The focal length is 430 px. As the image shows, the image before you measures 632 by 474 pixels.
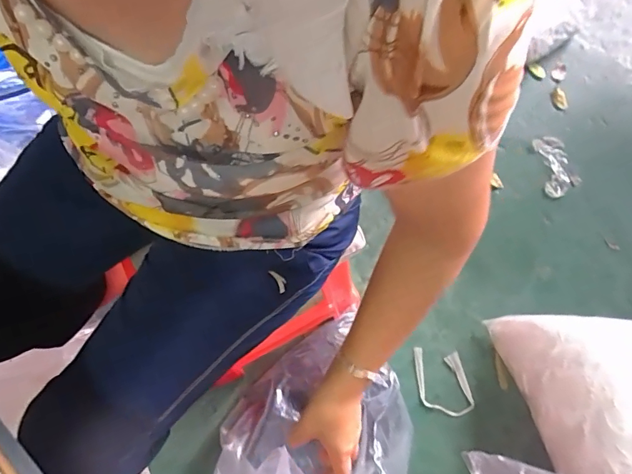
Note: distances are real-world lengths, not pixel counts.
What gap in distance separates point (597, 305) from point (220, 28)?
45.75 inches

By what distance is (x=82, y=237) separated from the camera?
1.842 feet

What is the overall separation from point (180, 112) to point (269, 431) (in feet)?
2.391

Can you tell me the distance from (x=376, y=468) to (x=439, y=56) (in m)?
0.695

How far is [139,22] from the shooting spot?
0.207m

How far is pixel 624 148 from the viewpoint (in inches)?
42.04

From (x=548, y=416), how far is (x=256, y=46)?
2.957 ft

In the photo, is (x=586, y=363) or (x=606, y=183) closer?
(x=586, y=363)

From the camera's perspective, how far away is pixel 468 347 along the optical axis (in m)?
0.973

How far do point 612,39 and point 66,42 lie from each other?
162.9 centimetres

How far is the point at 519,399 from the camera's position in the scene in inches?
36.53

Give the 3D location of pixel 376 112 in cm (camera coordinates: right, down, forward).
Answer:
(2.9, -5.9, 20.3)

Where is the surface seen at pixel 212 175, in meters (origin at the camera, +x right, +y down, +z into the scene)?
(-0.072, -0.042, 0.294)

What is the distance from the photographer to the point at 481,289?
0.995 metres

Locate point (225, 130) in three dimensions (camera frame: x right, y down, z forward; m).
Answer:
(-0.055, -0.065, 0.259)

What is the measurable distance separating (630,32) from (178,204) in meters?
1.607

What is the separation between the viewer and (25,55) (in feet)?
0.864

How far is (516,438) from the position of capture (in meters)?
0.892

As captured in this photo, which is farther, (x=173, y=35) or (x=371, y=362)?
(x=371, y=362)

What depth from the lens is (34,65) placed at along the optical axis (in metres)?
0.266

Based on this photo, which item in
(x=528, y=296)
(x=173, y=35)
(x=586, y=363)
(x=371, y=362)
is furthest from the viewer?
(x=528, y=296)

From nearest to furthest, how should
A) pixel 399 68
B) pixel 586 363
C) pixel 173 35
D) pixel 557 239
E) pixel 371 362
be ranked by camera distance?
pixel 399 68 < pixel 173 35 < pixel 371 362 < pixel 586 363 < pixel 557 239
